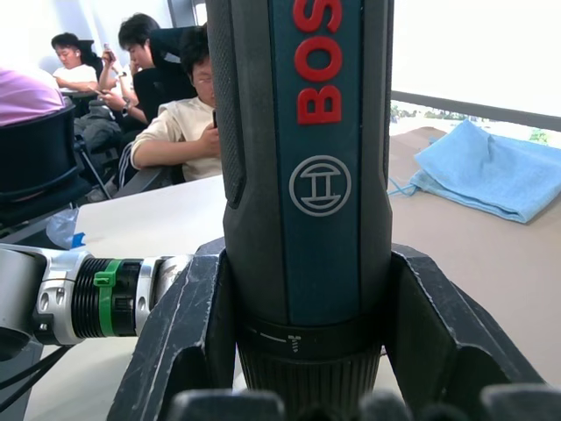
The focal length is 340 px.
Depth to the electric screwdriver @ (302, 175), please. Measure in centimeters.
about 6.4 cm
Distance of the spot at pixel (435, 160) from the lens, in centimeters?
about 54.5 cm
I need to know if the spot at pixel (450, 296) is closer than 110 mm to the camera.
yes
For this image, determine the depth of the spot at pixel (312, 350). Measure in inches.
about 2.9 in
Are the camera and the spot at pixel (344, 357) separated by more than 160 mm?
no
